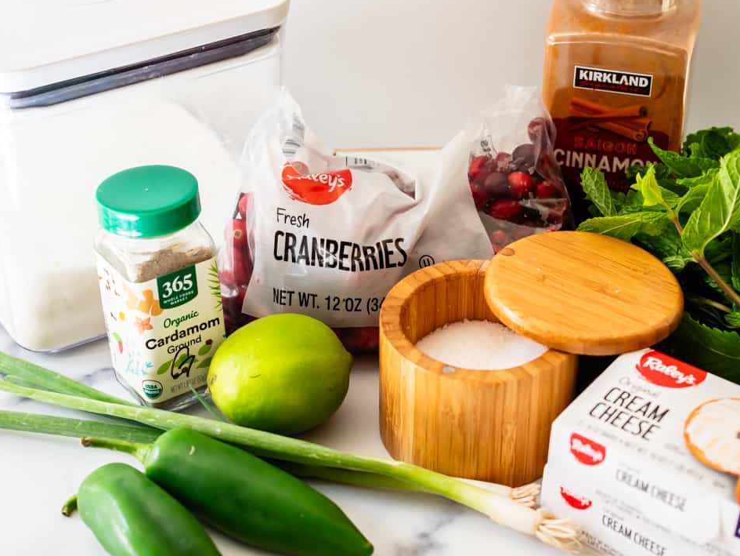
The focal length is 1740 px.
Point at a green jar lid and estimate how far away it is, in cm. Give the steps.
Position in the image: (148, 201)
Endpoints: (98, 207), (199, 195)
Size in pixels = √((199 − 98)² + (207 − 195)²) = 102 px
Actual size ≈ 4.3 cm
Distance = focal length × actual size / size in pixels = 1740 × 4.3 / 102 = 73.4 cm
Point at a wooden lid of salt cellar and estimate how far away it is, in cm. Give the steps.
Position in the image: (583, 293)
Endpoints: (485, 278), (680, 309)
Size in pixels = √((680 − 485)² + (309 − 278)²) = 197 px
Actual size ≈ 8.5 cm
Distance = focal length × actual size / size in pixels = 1740 × 8.5 / 197 = 75.1 cm
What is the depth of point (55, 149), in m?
0.780
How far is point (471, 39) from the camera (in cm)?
94.2
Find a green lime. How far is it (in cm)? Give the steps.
Position in the image: (280, 375)
Endpoints: (209, 384), (351, 361)
Size in pixels = √((351 − 209)² + (384 − 361)²) = 144 px
Actual size ≈ 6.2 cm
Distance = focal length × actual size / size in pixels = 1740 × 6.2 / 144 = 74.9 cm
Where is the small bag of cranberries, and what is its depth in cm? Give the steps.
Position in the image: (377, 216)
Endpoints: (218, 260), (557, 165)
Size in pixels = √((557 − 218)² + (260 − 165)²) = 352 px
Actual size ≈ 16.2 cm
Distance = focal length × actual size / size in pixels = 1740 × 16.2 / 352 = 80.1 cm
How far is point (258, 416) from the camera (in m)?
0.744
